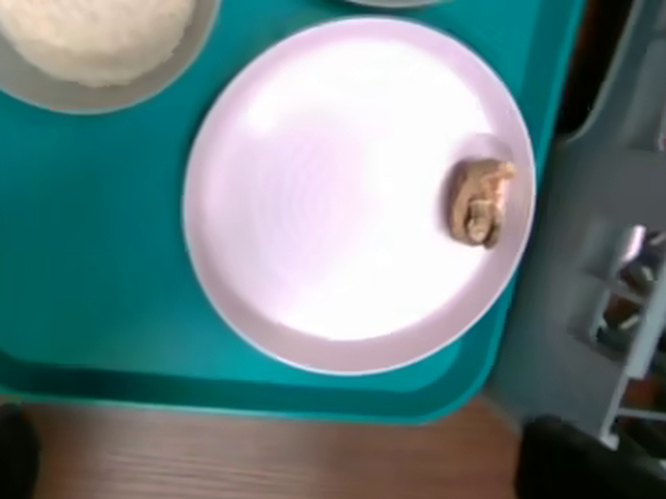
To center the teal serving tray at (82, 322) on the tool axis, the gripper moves 4 inches left and 4 inches down.
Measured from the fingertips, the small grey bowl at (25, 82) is 9 inches away.
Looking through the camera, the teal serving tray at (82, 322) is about 12 inches away.
